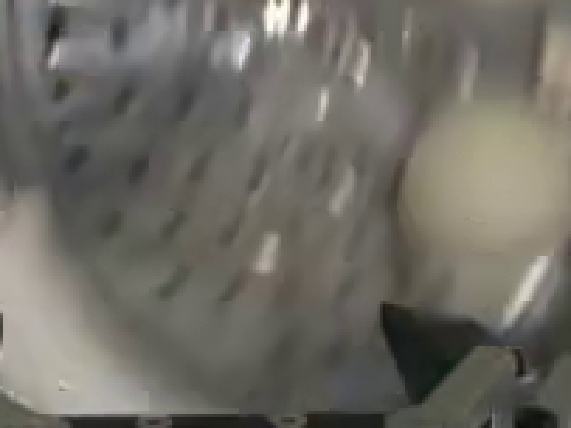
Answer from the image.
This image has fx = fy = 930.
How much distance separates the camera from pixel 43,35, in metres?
I'd estimate 0.334 metres.

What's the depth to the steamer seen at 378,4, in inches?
15.2 inches from the camera.

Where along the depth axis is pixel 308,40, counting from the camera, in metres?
Around 0.377 metres.

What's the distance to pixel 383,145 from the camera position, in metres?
The depth is 0.395 metres.

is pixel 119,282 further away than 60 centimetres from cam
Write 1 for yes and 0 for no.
0

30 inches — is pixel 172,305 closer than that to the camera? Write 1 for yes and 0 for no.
1

